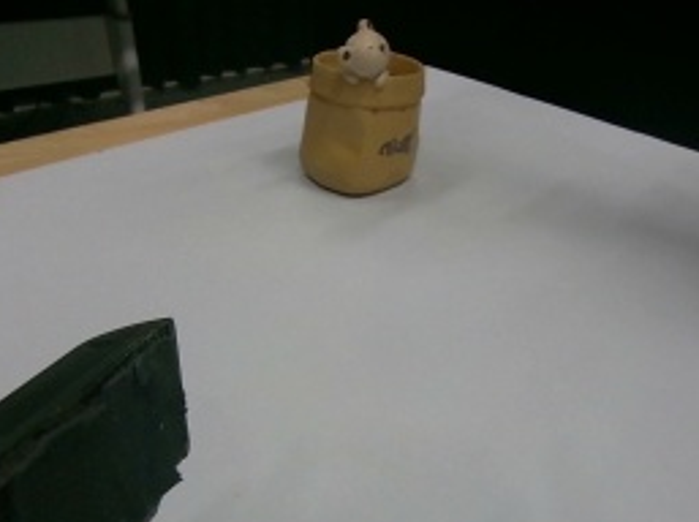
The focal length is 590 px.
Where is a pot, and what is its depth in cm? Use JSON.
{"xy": [365, 120], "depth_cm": 37.3}
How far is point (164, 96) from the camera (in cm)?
214.9
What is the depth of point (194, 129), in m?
0.46
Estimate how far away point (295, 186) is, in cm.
40.4
